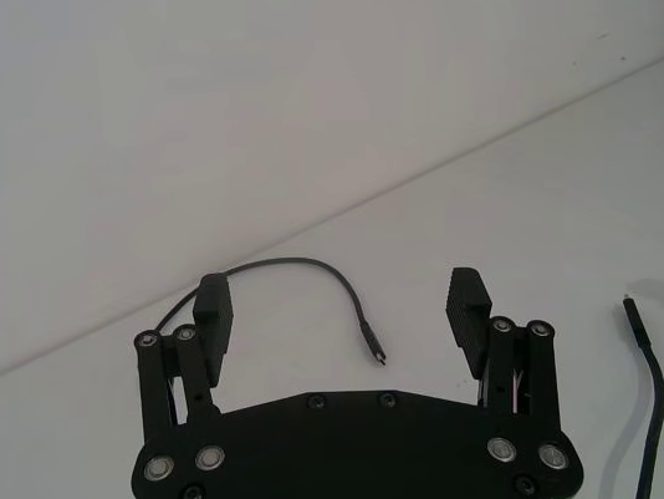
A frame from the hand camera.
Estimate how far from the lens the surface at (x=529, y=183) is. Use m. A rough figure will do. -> The depth is 0.53 metres.
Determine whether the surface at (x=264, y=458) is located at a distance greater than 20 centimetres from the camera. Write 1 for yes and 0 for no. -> 0
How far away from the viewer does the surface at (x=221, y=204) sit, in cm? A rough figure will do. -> I'd say 51 centimetres.
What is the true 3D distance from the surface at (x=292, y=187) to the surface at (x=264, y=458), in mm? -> Roughly 459 millimetres.
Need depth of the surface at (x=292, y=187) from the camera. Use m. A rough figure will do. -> Estimated at 0.55 metres.
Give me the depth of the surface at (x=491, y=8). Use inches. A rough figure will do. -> 24 inches or so.
